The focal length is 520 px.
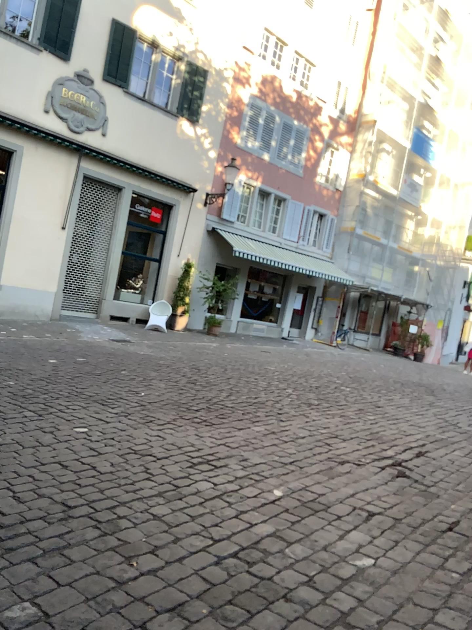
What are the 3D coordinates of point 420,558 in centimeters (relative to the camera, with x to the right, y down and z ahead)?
(95, 128, 264)

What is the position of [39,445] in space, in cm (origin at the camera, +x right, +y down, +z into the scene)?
(-146, 102, 386)

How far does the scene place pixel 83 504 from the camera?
290cm

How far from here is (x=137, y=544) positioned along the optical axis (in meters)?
2.51

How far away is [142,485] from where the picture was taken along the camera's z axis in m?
3.29

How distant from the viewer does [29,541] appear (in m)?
2.42

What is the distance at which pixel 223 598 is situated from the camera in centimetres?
214

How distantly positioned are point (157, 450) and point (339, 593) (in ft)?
6.83

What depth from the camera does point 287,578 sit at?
2334 mm

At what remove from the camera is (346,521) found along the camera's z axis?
3018 millimetres

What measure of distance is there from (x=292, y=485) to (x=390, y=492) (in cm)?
70

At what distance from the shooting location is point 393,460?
176 inches

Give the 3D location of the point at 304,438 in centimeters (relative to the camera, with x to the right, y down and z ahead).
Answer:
(66, 122, 487)

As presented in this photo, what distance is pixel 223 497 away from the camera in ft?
10.6
